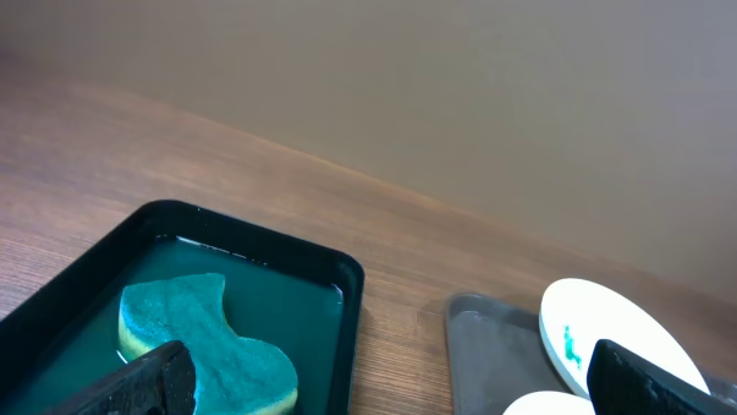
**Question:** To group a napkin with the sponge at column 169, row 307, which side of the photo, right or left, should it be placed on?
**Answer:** left

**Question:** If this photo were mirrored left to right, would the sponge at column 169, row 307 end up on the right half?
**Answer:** yes

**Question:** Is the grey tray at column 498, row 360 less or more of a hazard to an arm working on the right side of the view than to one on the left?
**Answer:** more

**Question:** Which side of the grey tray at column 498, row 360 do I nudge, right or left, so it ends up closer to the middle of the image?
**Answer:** right

